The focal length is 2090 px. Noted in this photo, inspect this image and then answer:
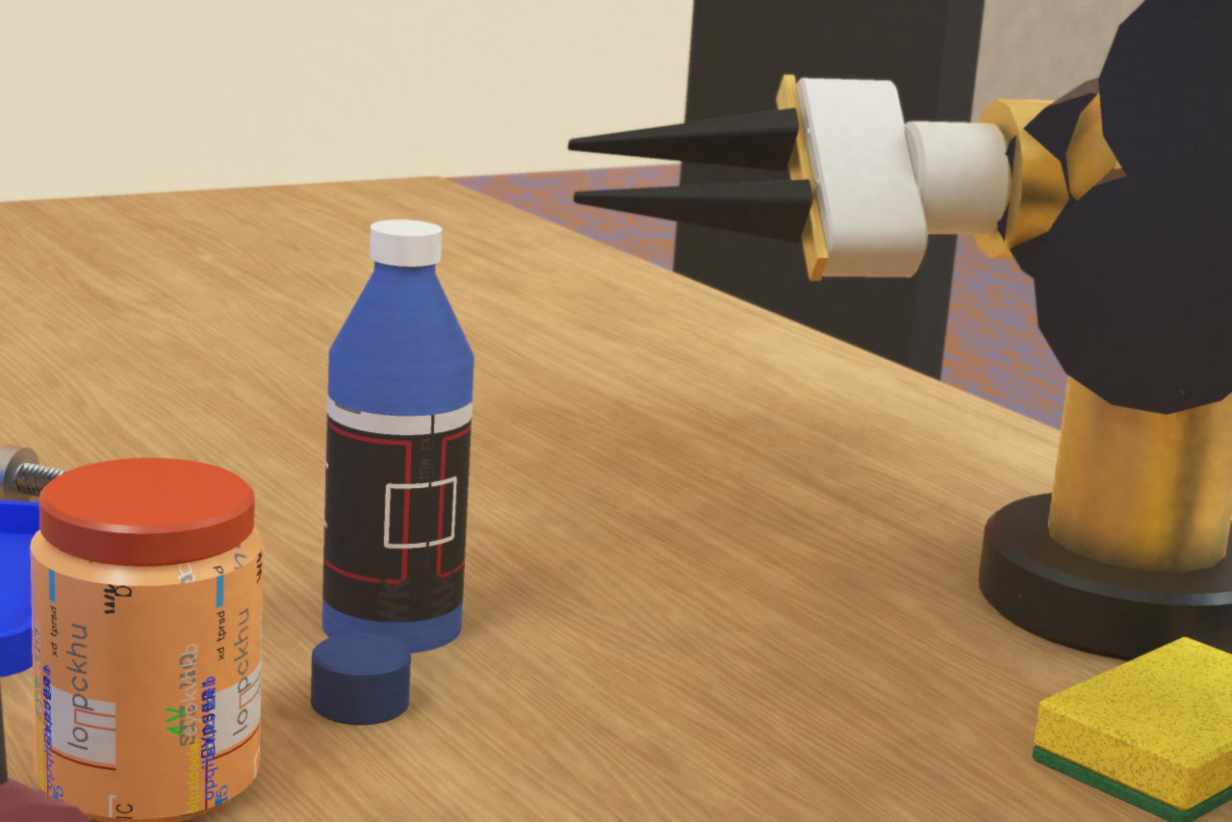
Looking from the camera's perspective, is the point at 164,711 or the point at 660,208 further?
the point at 660,208

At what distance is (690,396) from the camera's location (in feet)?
4.283

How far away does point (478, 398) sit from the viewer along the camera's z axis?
127.3cm

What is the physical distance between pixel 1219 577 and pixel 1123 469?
6.8 centimetres

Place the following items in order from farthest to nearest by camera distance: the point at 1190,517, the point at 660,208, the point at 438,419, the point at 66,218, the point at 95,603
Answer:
1. the point at 66,218
2. the point at 660,208
3. the point at 1190,517
4. the point at 438,419
5. the point at 95,603

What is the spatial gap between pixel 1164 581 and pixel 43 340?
2.389 ft

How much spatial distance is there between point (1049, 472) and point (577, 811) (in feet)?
1.679

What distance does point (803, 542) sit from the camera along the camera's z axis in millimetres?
1073

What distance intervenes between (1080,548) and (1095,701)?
0.485 ft

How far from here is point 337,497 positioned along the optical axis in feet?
2.949

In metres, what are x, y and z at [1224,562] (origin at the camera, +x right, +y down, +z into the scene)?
(0.287, 0.071, 0.985)

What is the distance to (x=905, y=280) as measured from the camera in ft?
10.603

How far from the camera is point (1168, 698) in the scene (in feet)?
2.800

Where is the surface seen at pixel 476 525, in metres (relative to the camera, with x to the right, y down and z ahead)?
(-0.071, 0.058, 1.066)

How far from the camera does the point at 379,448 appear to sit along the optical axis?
88.1 centimetres

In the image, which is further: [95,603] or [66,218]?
[66,218]

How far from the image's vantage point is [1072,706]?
0.839 meters

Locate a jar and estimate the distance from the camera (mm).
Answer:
(146, 639), 727 mm
